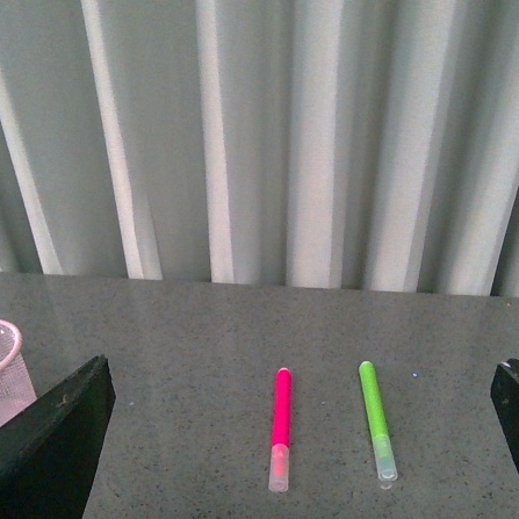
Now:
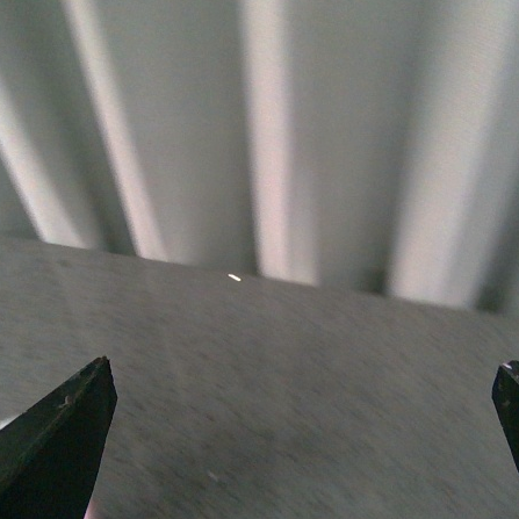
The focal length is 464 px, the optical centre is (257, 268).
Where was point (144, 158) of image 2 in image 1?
[46, 203]
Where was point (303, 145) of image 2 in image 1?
[140, 192]
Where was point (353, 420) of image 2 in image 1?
[173, 340]
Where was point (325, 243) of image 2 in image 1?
[163, 253]
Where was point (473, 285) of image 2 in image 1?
[250, 271]
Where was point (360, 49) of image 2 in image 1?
[166, 142]
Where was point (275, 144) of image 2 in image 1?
[124, 192]
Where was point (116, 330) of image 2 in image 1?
[27, 313]
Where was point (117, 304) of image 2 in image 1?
[27, 301]
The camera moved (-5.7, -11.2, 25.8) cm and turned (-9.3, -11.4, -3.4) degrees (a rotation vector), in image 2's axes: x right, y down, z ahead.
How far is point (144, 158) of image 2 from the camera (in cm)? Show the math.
Same point in image 1: (46, 203)
Lens distortion: small
Corrected for the turn = (46, 203) rotated by (9.3, 11.4, 3.4) degrees = (150, 121)
Disparity in y = 121 − 158 = -37 px
Pixels from centre = 121 − 268 = -147 px
Depth = (focal length × move down − pixels from centre × move ahead) / disparity = (464 × (-11.2) − (-147) × 25.8) / (-37) = (-5196.8 − (-3792.6)) / (-37) = -1404.2 / (-37) = 38.0 cm
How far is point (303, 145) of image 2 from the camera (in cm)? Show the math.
Same point in image 1: (140, 192)
Lens distortion: small
Corrected for the turn = (140, 192) rotated by (9.3, 11.4, 3.4) degrees = (239, 111)
Disparity in x = 239 − 303 = -64 px
Pixels from centre = 239 − 257 = -18 px
Depth = (focal length × move right − pixels from centre × move ahead) / disparity = (464 × (-5.7) − (-18) × 25.8) / (-64) = (-2644.8 − (-464.4)) / (-64) = -2180.4 / (-64) = 34.1 cm
